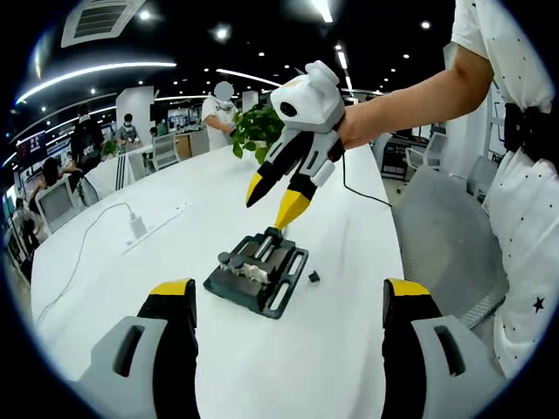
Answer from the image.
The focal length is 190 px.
Query: How far would I have to move to get from point (417, 153) to point (189, 266) in a straight line? Answer in inches.
Result: roughly 98.9 in
Query: So is point (307, 255) further from the camera than 7 in, would you say? (Y/N)
Result: Y.
Query: Going by depth from the camera, is point (424, 223) the nearer one relative to point (417, 153)? (Y/N)
Result: Y.
